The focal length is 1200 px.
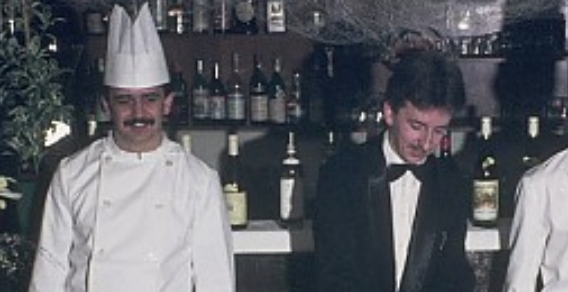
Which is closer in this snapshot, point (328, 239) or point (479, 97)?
point (328, 239)

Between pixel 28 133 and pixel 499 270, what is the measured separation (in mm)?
1800

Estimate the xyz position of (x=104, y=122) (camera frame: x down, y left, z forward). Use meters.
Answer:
(-0.13, 0.97, 6.54)

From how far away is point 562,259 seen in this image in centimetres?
321

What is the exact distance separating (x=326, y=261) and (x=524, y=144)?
3.70 m

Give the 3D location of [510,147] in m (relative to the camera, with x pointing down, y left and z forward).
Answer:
(0.01, -1.31, 6.93)

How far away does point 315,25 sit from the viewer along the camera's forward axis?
20.5ft

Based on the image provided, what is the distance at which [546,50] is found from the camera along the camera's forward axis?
270 inches

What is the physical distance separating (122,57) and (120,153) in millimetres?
266

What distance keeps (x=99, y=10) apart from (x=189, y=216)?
3316mm

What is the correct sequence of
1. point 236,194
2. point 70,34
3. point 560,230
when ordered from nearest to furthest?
point 560,230, point 236,194, point 70,34

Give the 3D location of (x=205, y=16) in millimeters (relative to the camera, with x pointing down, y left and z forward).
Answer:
(-701, 427, 6598)

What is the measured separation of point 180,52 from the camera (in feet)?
22.2

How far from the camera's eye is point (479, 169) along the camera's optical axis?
4320 mm

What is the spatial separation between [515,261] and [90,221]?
46.1 inches

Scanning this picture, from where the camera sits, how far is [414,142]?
10.3 feet

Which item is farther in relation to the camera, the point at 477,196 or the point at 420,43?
the point at 420,43

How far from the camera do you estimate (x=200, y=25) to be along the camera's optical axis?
6.58 meters

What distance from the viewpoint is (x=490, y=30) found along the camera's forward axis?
6.90 metres

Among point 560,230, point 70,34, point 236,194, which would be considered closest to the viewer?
point 560,230

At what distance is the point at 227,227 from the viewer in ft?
11.0

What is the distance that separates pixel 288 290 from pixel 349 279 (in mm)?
1099
